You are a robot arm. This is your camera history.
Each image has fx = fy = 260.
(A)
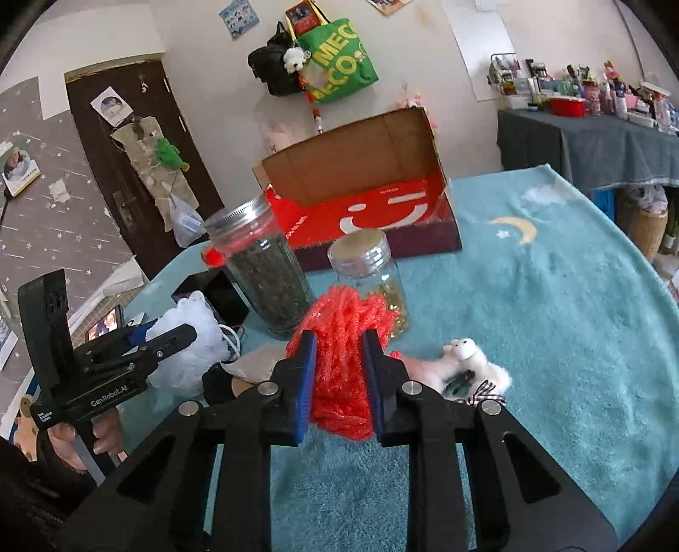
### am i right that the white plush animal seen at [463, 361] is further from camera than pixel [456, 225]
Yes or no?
No

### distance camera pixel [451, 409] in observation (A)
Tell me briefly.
6.9 cm or so.

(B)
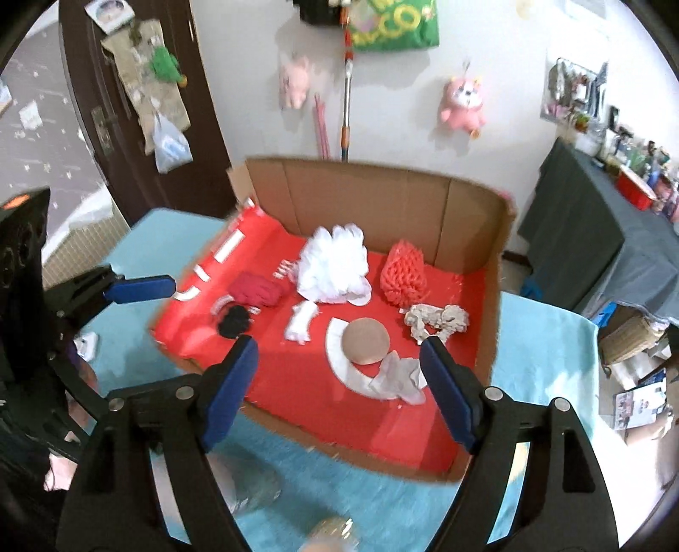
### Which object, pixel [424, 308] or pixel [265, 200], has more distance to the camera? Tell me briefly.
Looks like pixel [265, 200].

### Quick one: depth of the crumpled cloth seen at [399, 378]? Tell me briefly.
I'd estimate 24.1 cm.

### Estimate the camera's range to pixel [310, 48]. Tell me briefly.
I'd estimate 86.3 cm.

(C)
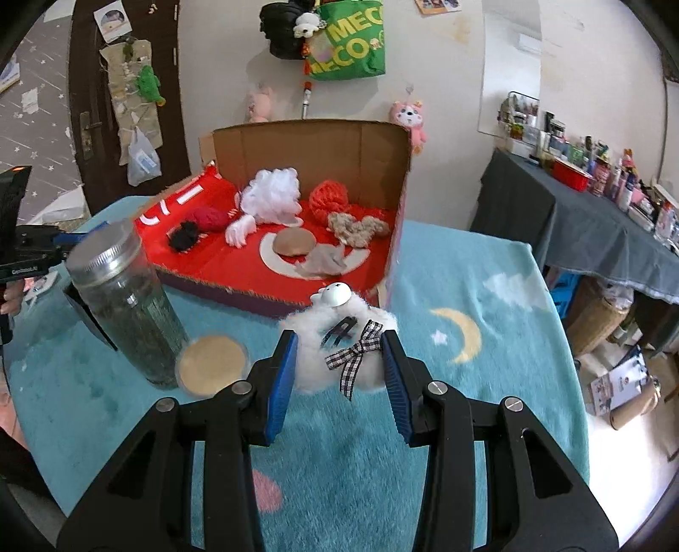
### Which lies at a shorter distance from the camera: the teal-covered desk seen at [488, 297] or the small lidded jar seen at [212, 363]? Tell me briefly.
That would be the small lidded jar.

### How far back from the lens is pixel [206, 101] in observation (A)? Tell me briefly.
130.9 cm or so.

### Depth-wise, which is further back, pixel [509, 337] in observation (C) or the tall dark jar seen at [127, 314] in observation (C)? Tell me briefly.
It would be pixel [509, 337] in observation (C).

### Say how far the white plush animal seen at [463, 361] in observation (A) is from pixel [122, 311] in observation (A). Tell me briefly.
It comes to 63.4 cm.

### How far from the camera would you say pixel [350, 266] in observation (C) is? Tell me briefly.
Roughly 29.4 cm.

